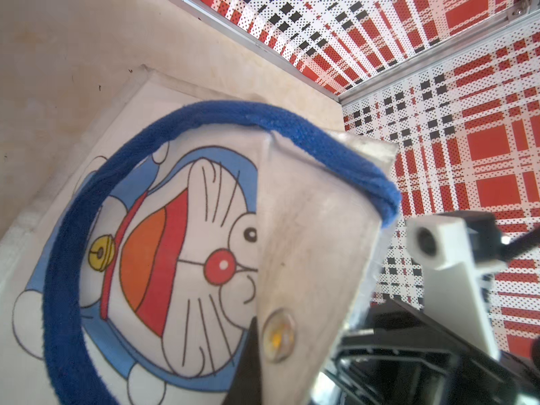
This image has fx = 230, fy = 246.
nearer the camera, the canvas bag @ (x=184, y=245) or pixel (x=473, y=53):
the canvas bag @ (x=184, y=245)
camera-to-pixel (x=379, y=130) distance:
76.3 cm
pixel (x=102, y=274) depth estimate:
15.2 cm
